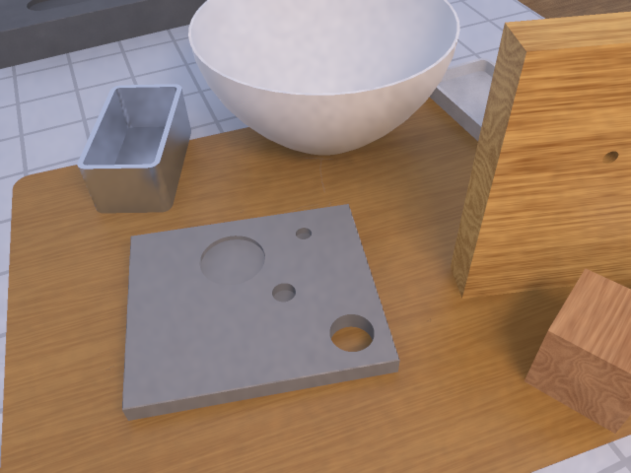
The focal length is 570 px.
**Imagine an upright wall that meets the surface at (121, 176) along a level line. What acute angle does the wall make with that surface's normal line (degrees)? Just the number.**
90

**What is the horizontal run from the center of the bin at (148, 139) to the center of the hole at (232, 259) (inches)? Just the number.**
4.4

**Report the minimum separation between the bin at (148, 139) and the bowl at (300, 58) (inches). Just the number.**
1.0

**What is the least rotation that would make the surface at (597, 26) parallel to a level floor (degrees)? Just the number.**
0

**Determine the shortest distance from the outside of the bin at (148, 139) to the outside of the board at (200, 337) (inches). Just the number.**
1.1

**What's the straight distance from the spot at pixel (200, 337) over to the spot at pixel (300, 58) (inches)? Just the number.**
9.3

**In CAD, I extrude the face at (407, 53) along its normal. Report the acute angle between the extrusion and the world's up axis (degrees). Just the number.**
58

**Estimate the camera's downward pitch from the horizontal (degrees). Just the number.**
47

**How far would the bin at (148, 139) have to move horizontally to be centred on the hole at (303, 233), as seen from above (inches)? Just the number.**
5.0

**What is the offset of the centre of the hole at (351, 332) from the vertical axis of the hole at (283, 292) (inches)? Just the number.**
1.6

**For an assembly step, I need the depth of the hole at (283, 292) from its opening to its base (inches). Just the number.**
0.2

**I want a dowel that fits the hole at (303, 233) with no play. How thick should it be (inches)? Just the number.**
0.4

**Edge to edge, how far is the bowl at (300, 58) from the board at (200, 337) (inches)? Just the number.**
1.4

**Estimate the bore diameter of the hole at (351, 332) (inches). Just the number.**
0.8

